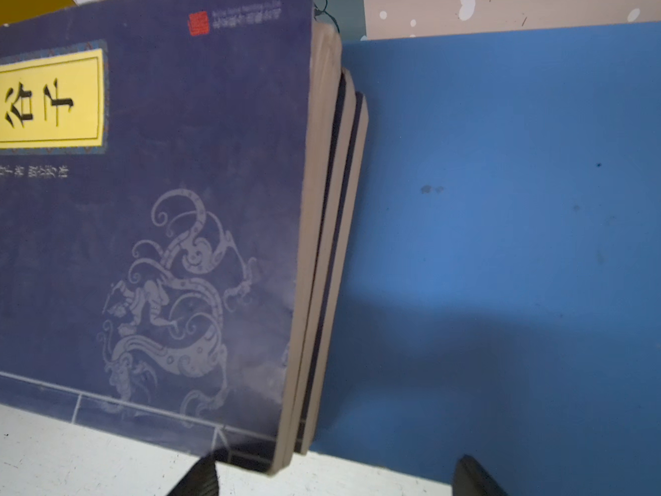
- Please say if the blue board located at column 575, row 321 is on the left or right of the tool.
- The blue board located at column 575, row 321? right.
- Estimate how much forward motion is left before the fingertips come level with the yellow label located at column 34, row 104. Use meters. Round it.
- Around 0.08 meters forward.
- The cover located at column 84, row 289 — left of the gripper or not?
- yes
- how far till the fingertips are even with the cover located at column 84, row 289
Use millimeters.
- 38 millimeters more.
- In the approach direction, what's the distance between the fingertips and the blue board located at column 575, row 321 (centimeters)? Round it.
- Close to 4 centimeters.
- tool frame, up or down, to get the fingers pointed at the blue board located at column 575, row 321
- In the gripper's own frame, the vertical direction toward the blue board located at column 575, row 321 is up.
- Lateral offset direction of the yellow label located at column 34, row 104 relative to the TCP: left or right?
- From what I can see, left.
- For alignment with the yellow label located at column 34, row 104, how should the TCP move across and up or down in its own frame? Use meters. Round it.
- The gripper should go 0.11 meters left and 0.09 meters up.
